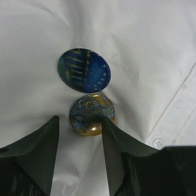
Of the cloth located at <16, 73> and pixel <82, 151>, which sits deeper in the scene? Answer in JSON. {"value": "pixel <82, 151>"}
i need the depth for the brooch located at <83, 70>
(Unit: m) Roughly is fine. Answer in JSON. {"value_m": 0.13}
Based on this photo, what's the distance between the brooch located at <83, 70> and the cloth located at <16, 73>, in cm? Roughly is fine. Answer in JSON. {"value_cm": 6}
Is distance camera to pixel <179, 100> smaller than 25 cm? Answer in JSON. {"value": true}
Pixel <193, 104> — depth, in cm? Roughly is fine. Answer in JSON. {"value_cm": 18}
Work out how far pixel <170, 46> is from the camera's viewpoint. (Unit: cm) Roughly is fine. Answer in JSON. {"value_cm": 15}
